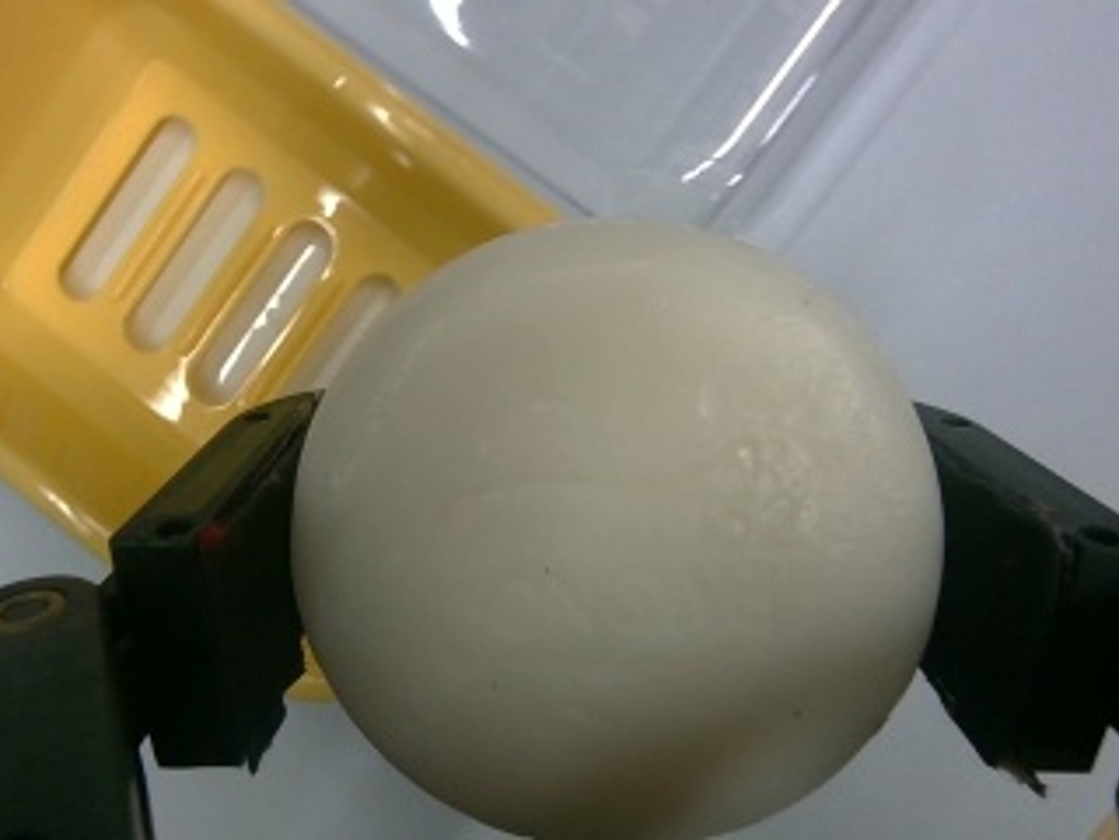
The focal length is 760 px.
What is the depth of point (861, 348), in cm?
7.0
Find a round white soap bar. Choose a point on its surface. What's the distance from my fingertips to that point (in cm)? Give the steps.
Where the fingertips would meet: at (589, 471), depth ≈ 11.4 cm
Round white soap bar: at (620, 509), depth ≈ 6.7 cm
Ahead = object depth - fingertip depth = 6.7 - 11.4 = -4.7 cm
Right of the fingertips ≈ -0.1 cm
Down from the fingertips ≈ 0.0 cm
Straight-line distance = sqrt(ahead^2 + right^2 + down^2) = sqrt((-4.7)^2 + (-0.1)^2 + 0.0^2) = 4.7 cm
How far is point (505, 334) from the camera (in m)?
0.070
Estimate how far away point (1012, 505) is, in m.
0.070
